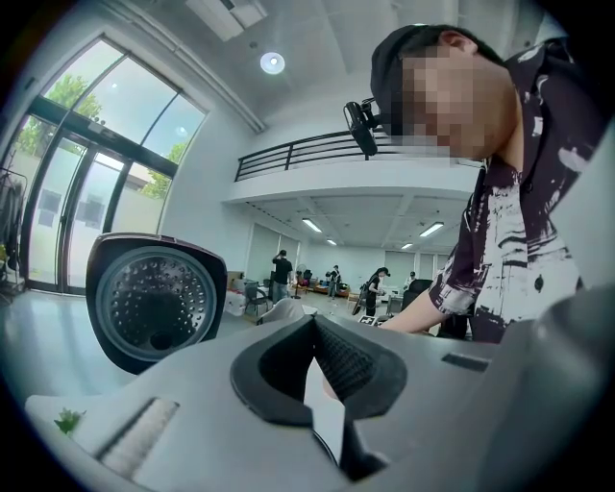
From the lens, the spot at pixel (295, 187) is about 7.8 ft away.
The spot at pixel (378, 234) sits 15.8 ft from the camera.
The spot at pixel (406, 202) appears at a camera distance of 7.4 ft.
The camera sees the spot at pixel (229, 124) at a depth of 9.4 ft.
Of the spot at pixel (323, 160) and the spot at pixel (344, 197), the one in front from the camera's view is the spot at pixel (323, 160).
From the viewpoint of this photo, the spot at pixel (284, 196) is 8.7 ft away.
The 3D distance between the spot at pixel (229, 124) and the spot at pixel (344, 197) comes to 11.7 ft.
